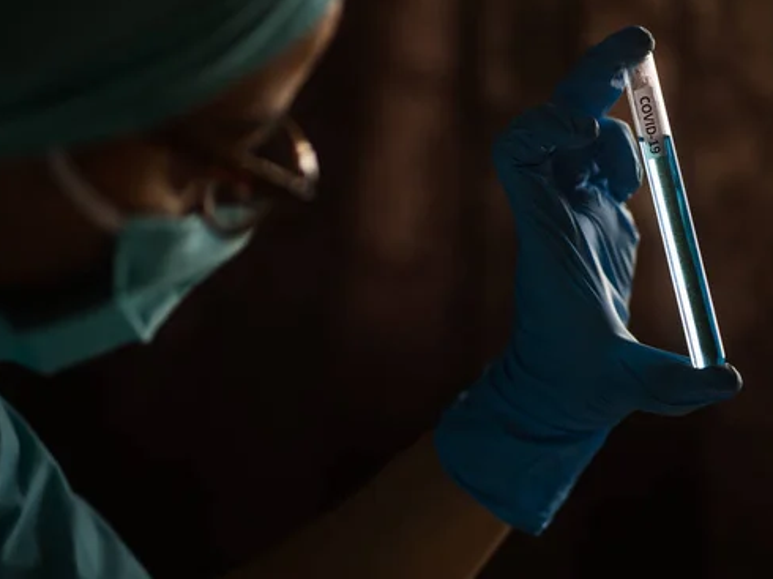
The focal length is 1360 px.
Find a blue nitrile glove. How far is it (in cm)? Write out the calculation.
Location: (568, 306)
Edge pixels: (535, 529), (611, 37)
Size in the image = sqrt((611 - 535)^2 + (529 - 37)^2) = 498 px
True size: about 20.0 cm
Distance = focal length * true size / size in the image = 1360 * 20.0 / 498 = 54.6 cm
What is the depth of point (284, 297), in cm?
71.3
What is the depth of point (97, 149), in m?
0.38
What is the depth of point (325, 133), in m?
0.71
